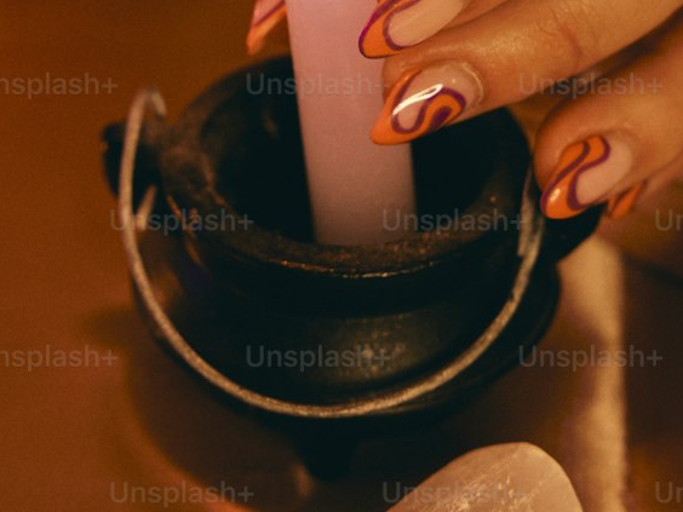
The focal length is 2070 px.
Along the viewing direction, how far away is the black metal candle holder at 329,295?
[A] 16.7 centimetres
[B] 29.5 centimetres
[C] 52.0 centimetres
[B] 29.5 centimetres
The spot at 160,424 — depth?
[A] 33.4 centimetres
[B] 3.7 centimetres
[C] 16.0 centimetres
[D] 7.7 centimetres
[A] 33.4 centimetres
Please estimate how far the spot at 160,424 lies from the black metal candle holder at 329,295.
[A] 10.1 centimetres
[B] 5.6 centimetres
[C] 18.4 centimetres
[B] 5.6 centimetres
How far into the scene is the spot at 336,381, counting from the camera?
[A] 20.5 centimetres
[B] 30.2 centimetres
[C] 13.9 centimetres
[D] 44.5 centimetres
[B] 30.2 centimetres
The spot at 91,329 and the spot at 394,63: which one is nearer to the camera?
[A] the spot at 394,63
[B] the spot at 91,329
[A] the spot at 394,63
